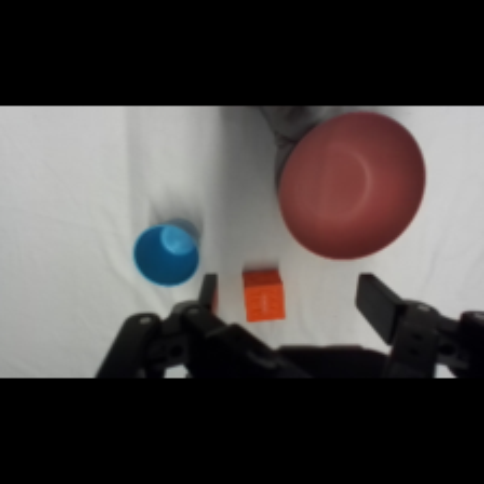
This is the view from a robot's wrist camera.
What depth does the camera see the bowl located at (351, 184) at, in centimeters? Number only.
36.7
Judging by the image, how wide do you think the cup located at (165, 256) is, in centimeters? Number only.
8.6
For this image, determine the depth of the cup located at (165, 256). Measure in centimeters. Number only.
38.3
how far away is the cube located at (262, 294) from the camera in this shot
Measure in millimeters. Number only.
362
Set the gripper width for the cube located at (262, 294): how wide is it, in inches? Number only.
2.1
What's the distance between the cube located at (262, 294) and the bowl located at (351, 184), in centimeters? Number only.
19.9
